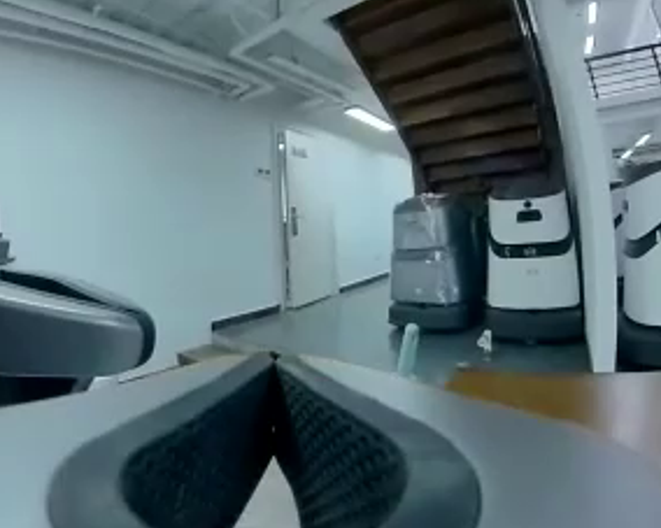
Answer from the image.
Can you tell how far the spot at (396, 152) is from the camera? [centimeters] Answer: 589.4 cm
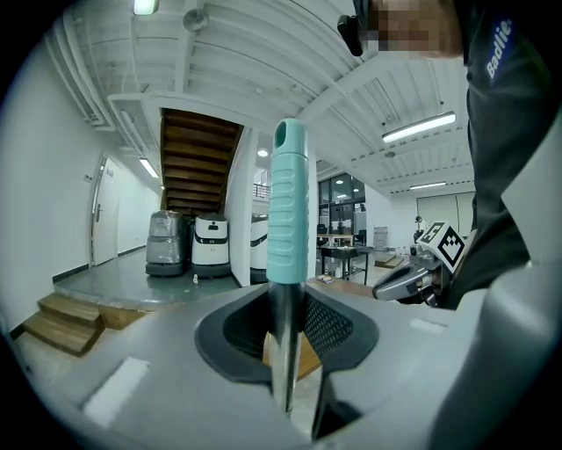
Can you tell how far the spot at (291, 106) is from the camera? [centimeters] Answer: 155.6 cm
